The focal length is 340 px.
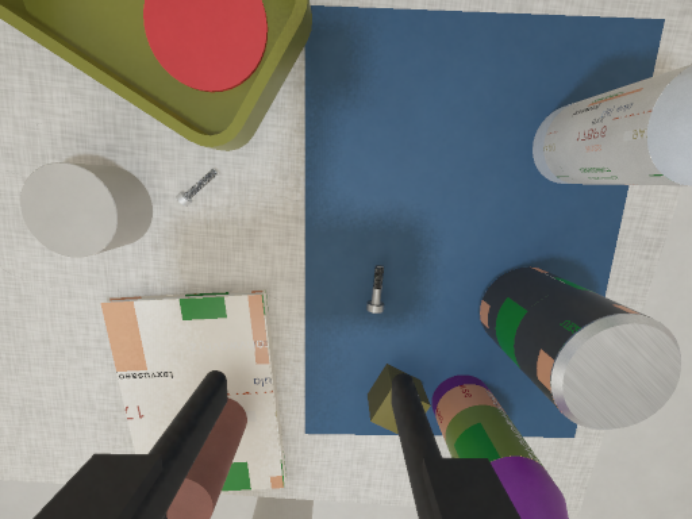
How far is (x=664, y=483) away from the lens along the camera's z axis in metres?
1.08

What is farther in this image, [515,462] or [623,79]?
[623,79]

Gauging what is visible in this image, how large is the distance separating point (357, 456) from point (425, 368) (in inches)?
4.49

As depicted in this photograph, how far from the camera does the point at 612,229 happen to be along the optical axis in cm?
28.0

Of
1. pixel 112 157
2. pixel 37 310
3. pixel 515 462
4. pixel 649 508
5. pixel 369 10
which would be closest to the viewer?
pixel 515 462

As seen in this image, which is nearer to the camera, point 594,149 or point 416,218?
point 594,149

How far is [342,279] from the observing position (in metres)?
0.29

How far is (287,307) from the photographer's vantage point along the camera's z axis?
0.29m

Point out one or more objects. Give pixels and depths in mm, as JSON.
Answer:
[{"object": "can", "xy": [583, 348], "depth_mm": 183}, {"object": "cylinder", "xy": [211, 466], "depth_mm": 235}, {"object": "block", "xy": [383, 398], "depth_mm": 277}, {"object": "bottle", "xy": [496, 441], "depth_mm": 231}, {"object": "bolt", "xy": [376, 292], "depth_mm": 278}, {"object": "book", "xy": [179, 358], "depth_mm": 290}]

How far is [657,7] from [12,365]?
0.60 m

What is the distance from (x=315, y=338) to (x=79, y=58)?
260 mm

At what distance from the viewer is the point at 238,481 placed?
32.1cm

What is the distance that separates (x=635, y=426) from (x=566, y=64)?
1.25 m

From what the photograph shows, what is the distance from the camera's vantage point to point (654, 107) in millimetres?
162

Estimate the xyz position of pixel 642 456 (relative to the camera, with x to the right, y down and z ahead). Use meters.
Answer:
(0.935, 0.620, 1.059)

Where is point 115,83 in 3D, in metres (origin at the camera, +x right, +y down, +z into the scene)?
(-0.151, -0.115, 0.220)

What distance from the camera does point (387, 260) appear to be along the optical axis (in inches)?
11.18

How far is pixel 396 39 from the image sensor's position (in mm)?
246
